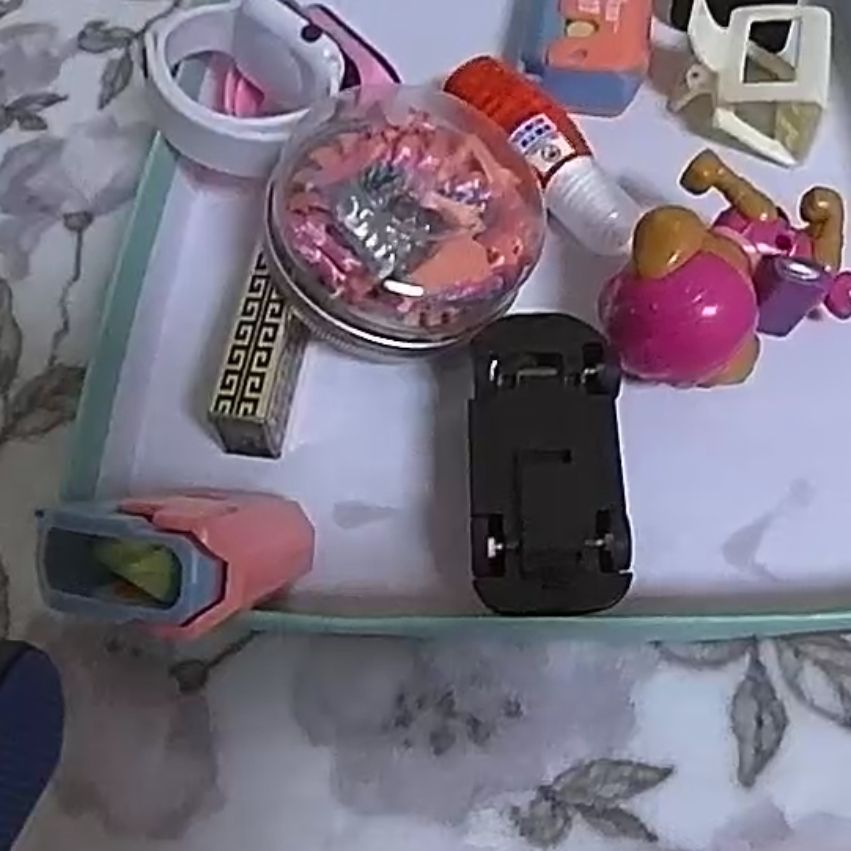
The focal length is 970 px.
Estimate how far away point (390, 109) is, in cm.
24.8
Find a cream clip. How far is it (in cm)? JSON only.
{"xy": [762, 84], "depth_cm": 27.0}
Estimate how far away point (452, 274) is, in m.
0.223
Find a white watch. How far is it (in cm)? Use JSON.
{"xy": [235, 76], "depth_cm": 28.7}
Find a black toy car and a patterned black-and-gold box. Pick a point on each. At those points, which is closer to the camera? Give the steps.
Black toy car: at (545, 467), depth ≈ 20.8 cm
Patterned black-and-gold box: at (260, 373), depth ≈ 23.0 cm
Compare the depths: 20.8 < 23.0
Closer to the camera: black toy car
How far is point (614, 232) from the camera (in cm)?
26.0
